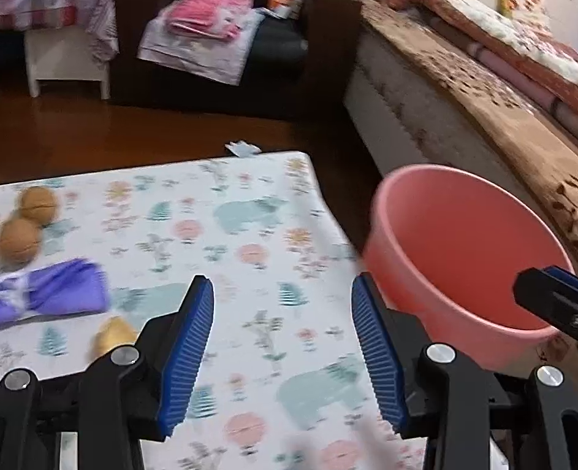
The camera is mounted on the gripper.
Could you estimate how far the surface at (98, 395) is from the camera, in metres? Answer in a sentence. Answer: That's 0.065 meters.
depth of the surface at (477, 337)
In metres, please. Answer in a sentence. Answer: Its depth is about 0.243 meters.
Am I right that the surface at (19, 309) is closer to the camera than the surface at (26, 82), or not? Answer: Yep
Which would the camera see as farther away: the surface at (347, 246) or the surface at (353, 435)? Answer in a sentence. Answer: That would be the surface at (347, 246).
Say how far the surface at (26, 82) is from the surface at (98, 395). In metres, please. Tell me briefly. Answer: 1.916 meters or so.
Not the pixel distance, the real one: how far is the surface at (523, 29) from the surface at (347, 246), in metres? Tell me briefly. Answer: 2.100 meters or so.
From where this photo was taken, how far away is the surface at (523, 29), in metres? Answer in a sentence. Answer: The surface at (523, 29) sits about 1.570 meters away.
